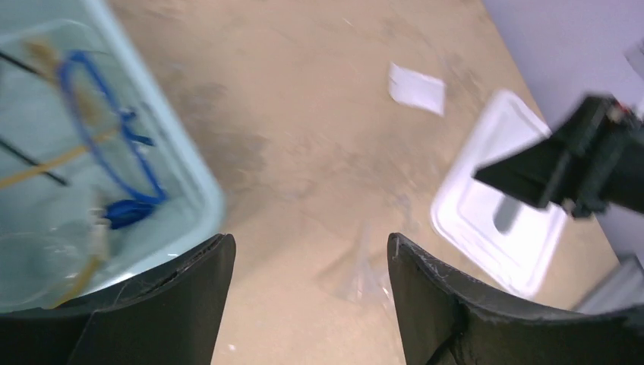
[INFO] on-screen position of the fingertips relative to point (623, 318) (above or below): Above.
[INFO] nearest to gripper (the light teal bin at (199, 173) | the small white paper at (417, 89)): The light teal bin.
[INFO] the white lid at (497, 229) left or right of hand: Right.
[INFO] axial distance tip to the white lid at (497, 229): 8 inches.
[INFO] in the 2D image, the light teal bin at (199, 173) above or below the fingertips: Above.
